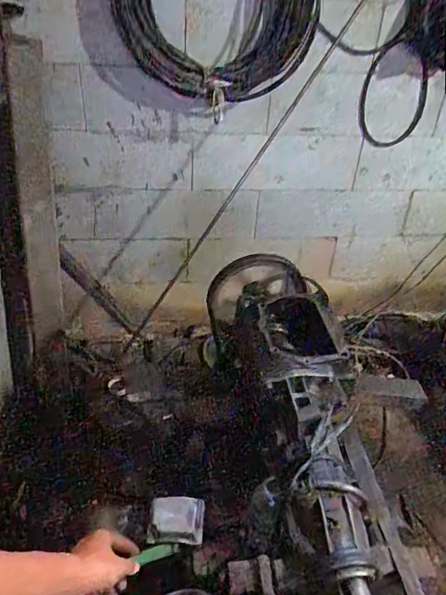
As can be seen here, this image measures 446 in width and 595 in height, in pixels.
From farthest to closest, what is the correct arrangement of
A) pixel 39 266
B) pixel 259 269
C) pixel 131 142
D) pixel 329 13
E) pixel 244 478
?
pixel 39 266
pixel 131 142
pixel 329 13
pixel 259 269
pixel 244 478

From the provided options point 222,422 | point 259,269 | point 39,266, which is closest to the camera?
point 222,422

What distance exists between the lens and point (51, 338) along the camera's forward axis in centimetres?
176.1

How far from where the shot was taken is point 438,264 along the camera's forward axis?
191.9 centimetres

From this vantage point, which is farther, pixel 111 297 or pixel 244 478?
pixel 111 297

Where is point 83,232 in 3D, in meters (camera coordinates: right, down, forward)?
(-0.489, -0.226, 1.653)

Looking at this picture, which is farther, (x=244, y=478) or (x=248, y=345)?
(x=248, y=345)

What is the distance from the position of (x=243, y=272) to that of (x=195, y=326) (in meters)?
0.895

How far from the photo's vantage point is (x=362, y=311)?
199.8 centimetres

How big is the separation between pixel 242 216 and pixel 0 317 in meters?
0.853

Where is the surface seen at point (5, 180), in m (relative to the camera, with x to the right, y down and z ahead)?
(-0.617, -0.332, 1.338)

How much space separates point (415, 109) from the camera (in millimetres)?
1529

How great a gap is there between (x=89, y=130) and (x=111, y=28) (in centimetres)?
28.4

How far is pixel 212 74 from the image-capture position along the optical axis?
1.272 metres

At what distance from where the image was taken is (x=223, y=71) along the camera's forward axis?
4.178ft

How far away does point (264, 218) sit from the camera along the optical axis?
5.469 feet

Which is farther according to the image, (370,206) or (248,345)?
(370,206)

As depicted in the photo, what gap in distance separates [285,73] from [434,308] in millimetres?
1231

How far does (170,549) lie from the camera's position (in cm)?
70.7

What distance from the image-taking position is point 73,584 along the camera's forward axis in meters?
0.505

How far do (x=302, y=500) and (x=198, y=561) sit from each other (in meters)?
0.188

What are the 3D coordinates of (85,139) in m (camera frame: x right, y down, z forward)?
(-0.412, -0.472, 1.417)

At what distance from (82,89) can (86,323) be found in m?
0.811
